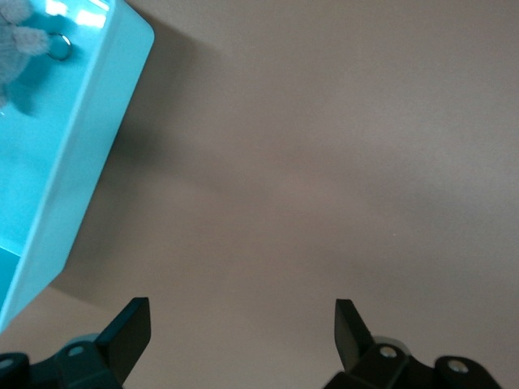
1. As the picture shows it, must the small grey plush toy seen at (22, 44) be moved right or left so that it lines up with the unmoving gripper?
right
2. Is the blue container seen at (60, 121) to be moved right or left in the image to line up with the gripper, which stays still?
right
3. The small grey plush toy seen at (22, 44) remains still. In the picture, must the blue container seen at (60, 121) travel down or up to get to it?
up
